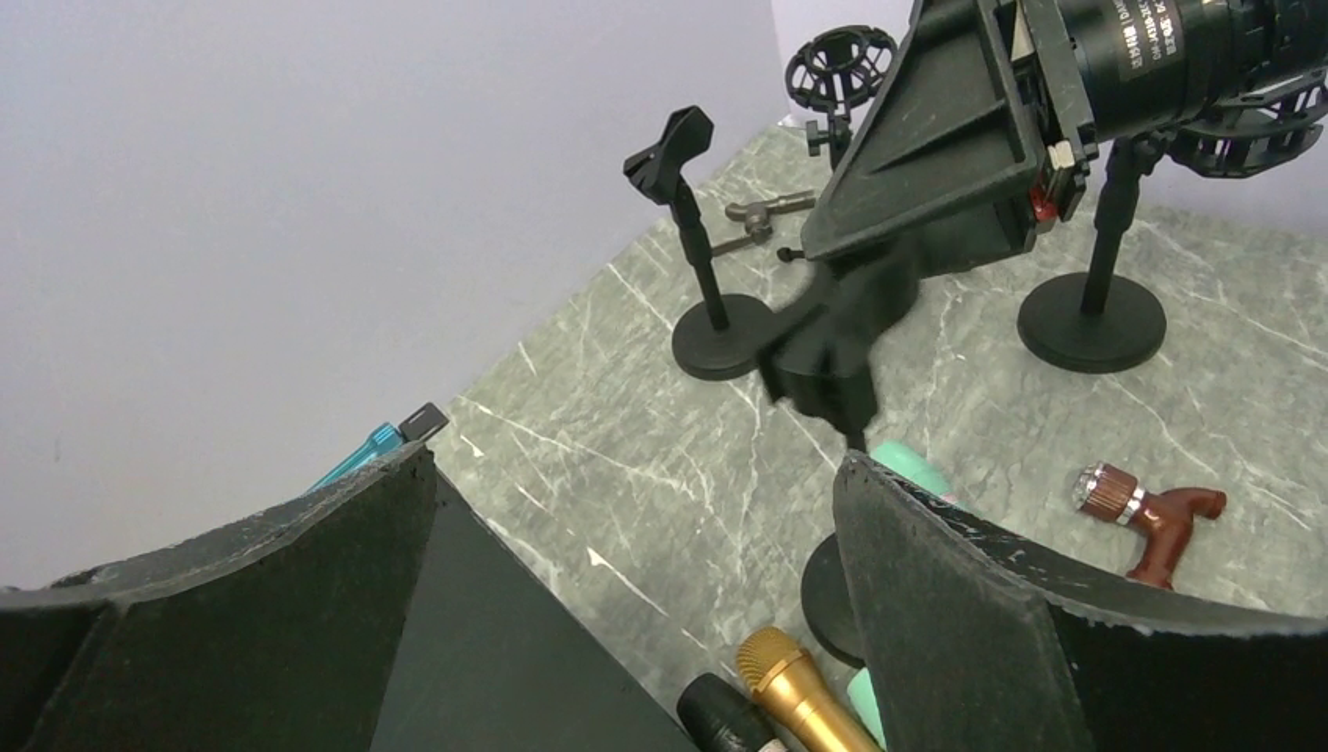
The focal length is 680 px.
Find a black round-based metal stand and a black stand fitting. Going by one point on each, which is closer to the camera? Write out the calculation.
Black round-based metal stand: pixel (827, 607), depth ≈ 47.9 cm
Black stand fitting: pixel (725, 321), depth ≈ 67.8 cm
Depths: 47.9 < 67.8
Answer: black round-based metal stand
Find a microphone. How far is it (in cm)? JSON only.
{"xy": [777, 669], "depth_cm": 43.1}
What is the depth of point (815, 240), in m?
0.25
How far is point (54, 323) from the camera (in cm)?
49.9
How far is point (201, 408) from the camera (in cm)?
59.0
